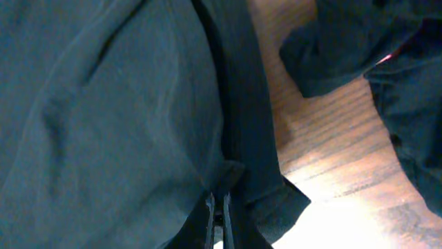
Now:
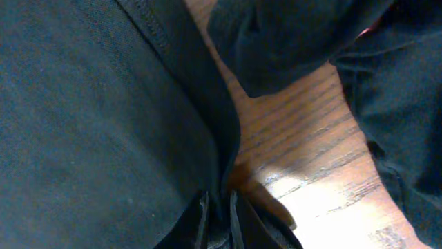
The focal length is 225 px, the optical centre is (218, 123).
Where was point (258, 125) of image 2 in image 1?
[308, 119]
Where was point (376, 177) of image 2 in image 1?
[397, 163]
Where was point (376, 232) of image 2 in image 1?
[396, 208]
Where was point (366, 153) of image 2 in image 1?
[389, 144]
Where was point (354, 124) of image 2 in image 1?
[380, 122]
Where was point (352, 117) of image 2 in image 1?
[379, 117]
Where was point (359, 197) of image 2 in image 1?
[382, 178]
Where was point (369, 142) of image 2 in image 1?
[391, 136]
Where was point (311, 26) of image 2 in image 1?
[352, 53]
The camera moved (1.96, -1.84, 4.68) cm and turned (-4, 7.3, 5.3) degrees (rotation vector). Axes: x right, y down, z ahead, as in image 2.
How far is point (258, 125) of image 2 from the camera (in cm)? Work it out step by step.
Match in image 1: (308, 119)
Lens distortion: small
Corrected for the turn = (308, 119) rotated by (4, -7.3, -5.3) degrees = (275, 97)
Parallax in y = 97 - 125 = -28 px
Pixels from centre = 97 - 123 = -26 px
Depth = (focal length * move down - pixels from centre * move ahead) / parallax = (225 * (-1.84) - (-26) * 4.68) / (-28) = (-414 - (-121.68)) / (-28) = -292.32 / (-28) = 10.4 cm
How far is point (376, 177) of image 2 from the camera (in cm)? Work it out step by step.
Match in image 1: (397, 163)
Lens distortion: small
Corrected for the turn = (397, 163) rotated by (4, -7.3, -5.3) degrees = (355, 130)
Parallax in y = 130 - 177 = -47 px
Pixels from centre = 130 - 123 = 7 px
Depth = (focal length * move down - pixels from centre * move ahead) / parallax = (225 * (-1.84) - 7 * 4.68) / (-47) = (-414 - 32.76) / (-47) = -446.76 / (-47) = 9.5 cm
